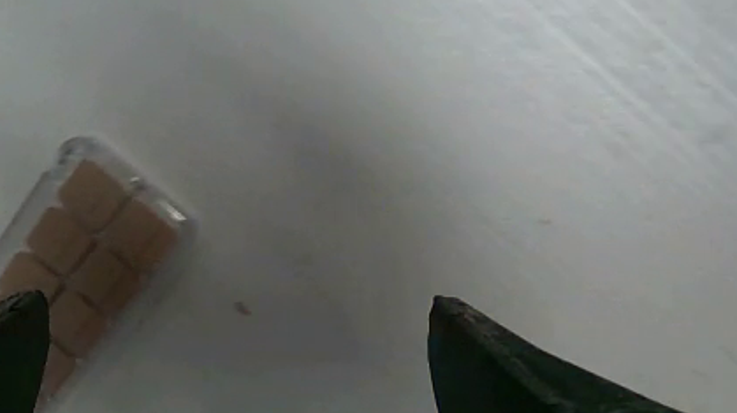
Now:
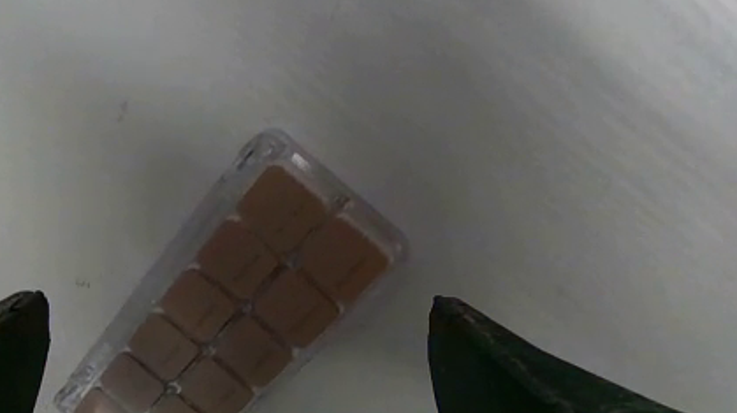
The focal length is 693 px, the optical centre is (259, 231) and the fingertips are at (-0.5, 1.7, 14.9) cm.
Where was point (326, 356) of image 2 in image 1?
[134, 322]
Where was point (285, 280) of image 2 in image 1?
[97, 256]
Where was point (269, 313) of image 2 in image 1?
[86, 286]
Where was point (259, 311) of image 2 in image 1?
[78, 285]
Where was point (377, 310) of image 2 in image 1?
[174, 278]
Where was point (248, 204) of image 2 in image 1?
[66, 193]
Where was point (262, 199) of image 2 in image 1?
[77, 188]
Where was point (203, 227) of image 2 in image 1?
[30, 215]
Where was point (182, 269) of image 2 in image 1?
[13, 253]
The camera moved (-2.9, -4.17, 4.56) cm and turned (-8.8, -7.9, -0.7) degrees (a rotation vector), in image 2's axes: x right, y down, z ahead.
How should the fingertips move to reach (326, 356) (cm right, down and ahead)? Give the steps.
Match in image 1: (134, 322)
Lens distortion: small
Without the rotation = (134, 322) rotated by (8.8, 7.9, 0.7) degrees = (231, 213)
Disparity in y = 213 - 356 = -143 px
Pixels from centre = 213 - 231 = -18 px
Depth = (focal length * move down - pixels from centre * move ahead) / disparity = (693 * (-4.17) - (-18) * 4.56) / (-143) = (-2889.81 - (-82.08)) / (-143) = -2807.73 / (-143) = 19.6 cm
Right of the camera = (x - centre x) * depth / focal length = (326 - 259) * 19.6 / 693 = 1.9 cm
Down from the camera = (y - centre y) * depth / focal length = (356 - 231) * 19.6 / 693 = 3.5 cm
Offset = (right, down, depth) - fingertips = (1.9, 3.5, 19.6) - (-0.5, 1.7, 14.9) = (2.4, 1.8, 4.7) cm
Between the fingers? no
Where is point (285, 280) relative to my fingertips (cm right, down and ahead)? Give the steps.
Match in image 1: (97, 256)
Lens distortion: small
Without the rotation = (97, 256) rotated by (8.8, 7.9, 0.7) degrees = (195, 148)
Disparity in y = 148 - 280 = -132 px
Pixels from centre = 148 - 231 = -83 px
Depth = (focal length * move down - pixels from centre * move ahead) / disparity = (693 * (-4.17) - (-83) * 4.56) / (-132) = (-2889.81 - (-378.48)) / (-132) = -2511.33 / (-132) = 19.0 cm
Right of the camera = (x - centre x) * depth / focal length = (285 - 259) * 19.0 / 693 = 0.7 cm
Down from the camera = (y - centre y) * depth / focal length = (280 - 231) * 19.0 / 693 = 1.3 cm
Offset = (right, down, depth) - fingertips = (0.7, 1.3, 19.0) - (-0.5, 1.7, 14.9) = (1.2, -0.4, 4.1) cm
Between the fingers? no
